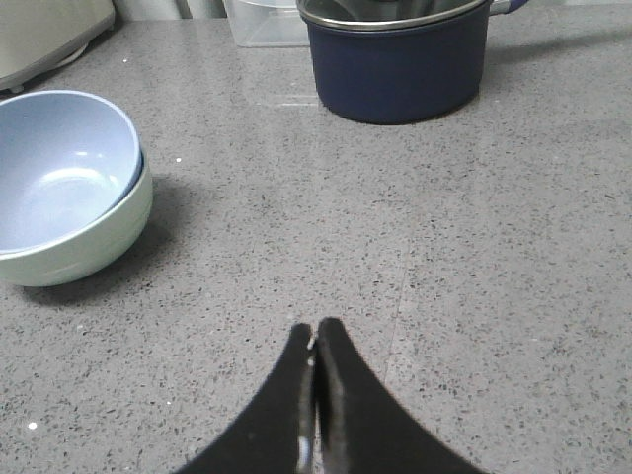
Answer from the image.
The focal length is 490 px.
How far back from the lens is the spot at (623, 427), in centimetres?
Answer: approximately 22 cm
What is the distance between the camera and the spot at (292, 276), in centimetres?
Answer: approximately 31 cm
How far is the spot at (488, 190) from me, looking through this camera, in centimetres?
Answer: approximately 35 cm
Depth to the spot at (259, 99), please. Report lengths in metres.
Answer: approximately 0.50 m
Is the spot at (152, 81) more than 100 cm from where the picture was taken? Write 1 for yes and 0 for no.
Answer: 0
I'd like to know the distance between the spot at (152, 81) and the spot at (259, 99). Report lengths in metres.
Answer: approximately 0.15 m
